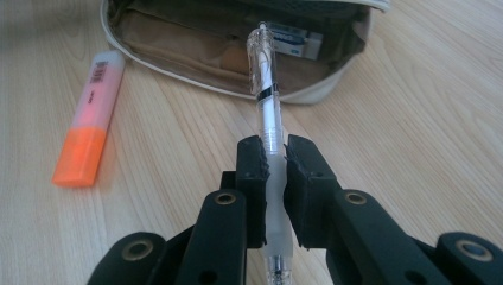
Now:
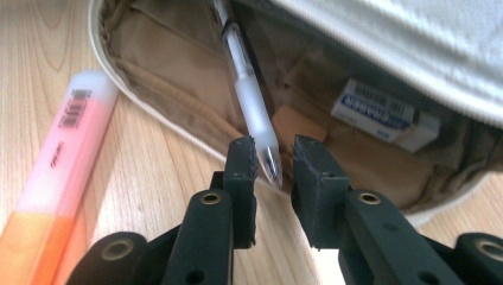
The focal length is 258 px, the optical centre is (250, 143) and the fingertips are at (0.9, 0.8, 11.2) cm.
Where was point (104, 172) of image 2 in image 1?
[122, 109]
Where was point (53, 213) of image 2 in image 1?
[93, 125]
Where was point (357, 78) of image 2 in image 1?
[272, 21]
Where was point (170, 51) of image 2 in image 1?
[156, 30]
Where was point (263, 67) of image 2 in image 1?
[218, 29]
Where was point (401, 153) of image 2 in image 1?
[308, 61]
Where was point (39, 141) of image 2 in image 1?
[76, 100]
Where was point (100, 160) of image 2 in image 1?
[118, 103]
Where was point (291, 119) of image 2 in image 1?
[239, 54]
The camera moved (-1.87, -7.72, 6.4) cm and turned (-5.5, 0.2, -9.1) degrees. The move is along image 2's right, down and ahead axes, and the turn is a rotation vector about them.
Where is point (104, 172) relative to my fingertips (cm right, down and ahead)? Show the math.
In image 1: (122, 109)
Lens distortion: small
With the camera's turn undone = (122, 109) rotated by (5.5, -0.2, 9.1) degrees = (127, 63)
Shift in y = 63 - 172 = -109 px
Pixels from centre = 63 - 143 = -80 px
Depth = (focal length * move down - pixels from centre * move ahead) / shift = (258 * (-7.72) - (-80) * 6.4) / (-109) = (-1991.76 - (-512)) / (-109) = -1479.76 / (-109) = 13.6 cm
Right of the camera = (x - centre x) * depth / focal length = (104 - 250) * 13.6 / 258 = -7.7 cm
Down from the camera = (y - centre y) * depth / focal length = (172 - 143) * 13.6 / 258 = 1.5 cm
Offset = (right, down, depth) - fingertips = (-7.7, 1.5, 13.6) - (0.9, 0.8, 11.2) = (-8.6, 0.7, 2.4) cm
Is that point where the fingertips would close? no
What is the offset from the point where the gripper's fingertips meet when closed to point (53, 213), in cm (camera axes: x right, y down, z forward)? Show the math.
In image 1: (93, 125)
Lens distortion: small
With the camera's turn undone = (93, 125) rotated by (5.5, -0.2, 9.1) degrees = (96, 75)
Shift in y = 75 - 213 = -138 px
Pixels from centre = 75 - 143 = -68 px
Depth = (focal length * move down - pixels from centre * move ahead) / shift = (258 * (-7.72) - (-68) * 6.4) / (-138) = (-1991.76 - (-435.2)) / (-138) = -1556.56 / (-138) = 11.3 cm
Right of the camera = (x - centre x) * depth / focal length = (53 - 250) * 11.3 / 258 = -8.6 cm
Down from the camera = (y - centre y) * depth / focal length = (213 - 143) * 11.3 / 258 = 3.1 cm
Offset = (right, down, depth) - fingertips = (-8.6, 3.1, 11.3) - (0.9, 0.8, 11.2) = (-9.5, 2.3, 0.1) cm
Is that point where the fingertips would close? no
